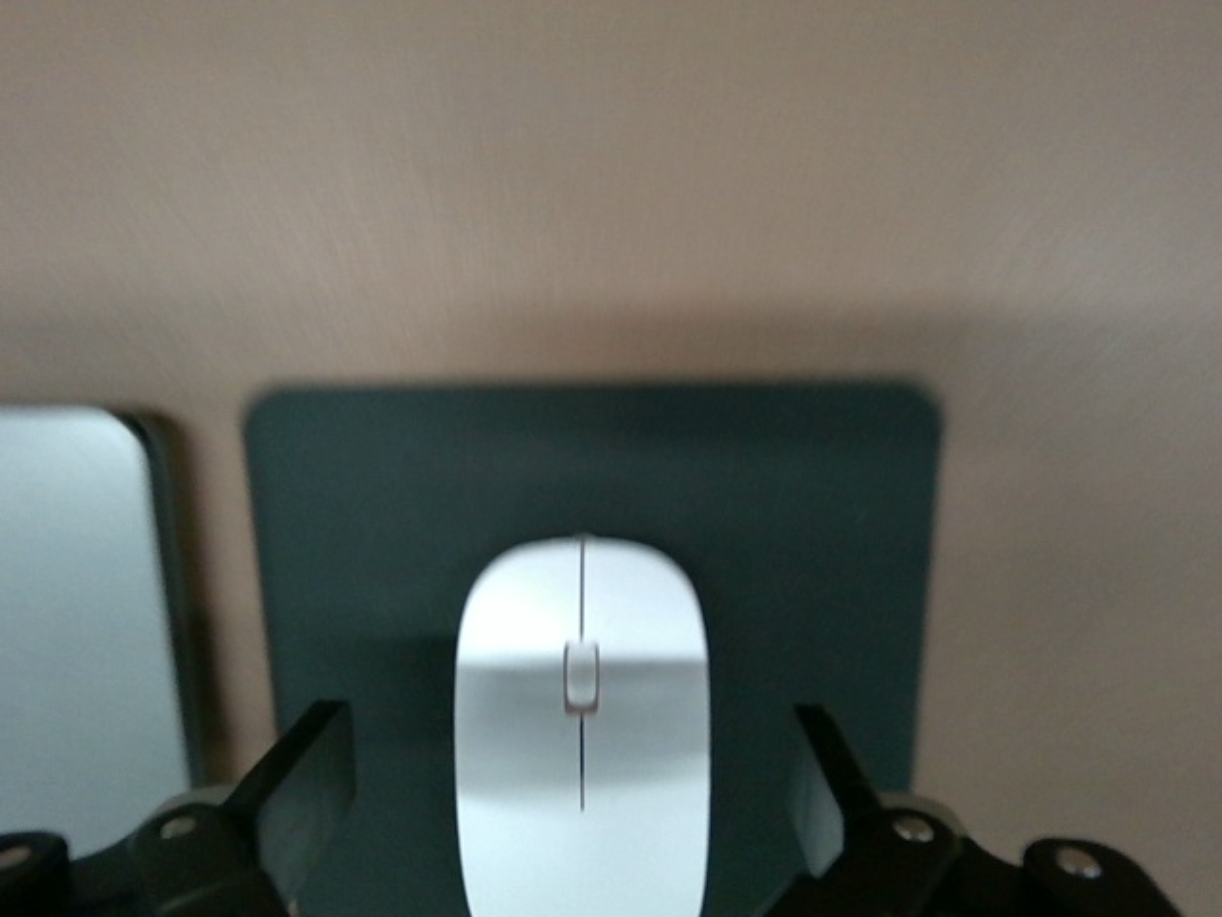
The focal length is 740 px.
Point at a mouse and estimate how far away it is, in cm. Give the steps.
Location: (583, 644)
Edge pixels: (455, 725), (709, 725)
Span in the image = 709 - 455 = 254 px
Actual span: about 5.8 cm
Distance from the camera = focal length * actual span / span in the image = 740 * 5.8 / 254 = 16.9 cm
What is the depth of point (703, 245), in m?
0.165
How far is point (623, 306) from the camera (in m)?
0.167
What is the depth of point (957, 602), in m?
0.184
